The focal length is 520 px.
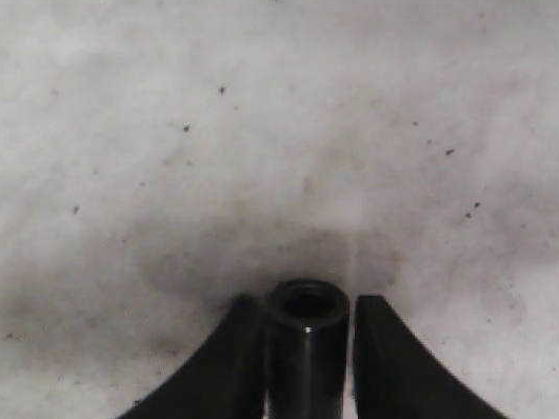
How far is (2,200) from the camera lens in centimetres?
9.8

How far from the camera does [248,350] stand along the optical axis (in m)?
0.092

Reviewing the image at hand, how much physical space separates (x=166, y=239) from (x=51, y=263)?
2.2 cm

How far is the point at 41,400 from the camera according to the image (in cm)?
11.8

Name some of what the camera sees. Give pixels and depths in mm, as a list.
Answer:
- black sleeve [306,376]: 108 mm

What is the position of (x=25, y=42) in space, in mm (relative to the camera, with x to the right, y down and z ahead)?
(-42, -28, 87)

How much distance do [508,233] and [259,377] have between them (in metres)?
0.071

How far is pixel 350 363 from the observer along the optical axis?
0.430 feet

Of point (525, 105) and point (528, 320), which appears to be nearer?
point (525, 105)

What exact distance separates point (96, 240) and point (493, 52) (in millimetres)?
89

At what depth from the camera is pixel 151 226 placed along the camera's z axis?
106mm

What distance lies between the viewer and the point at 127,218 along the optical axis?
0.104 meters

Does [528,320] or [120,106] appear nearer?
[120,106]

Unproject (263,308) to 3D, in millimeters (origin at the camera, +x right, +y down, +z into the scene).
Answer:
(-3, 21, 109)

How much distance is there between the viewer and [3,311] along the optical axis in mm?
107

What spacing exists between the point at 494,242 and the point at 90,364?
0.323 feet

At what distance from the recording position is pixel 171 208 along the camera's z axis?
0.106 meters
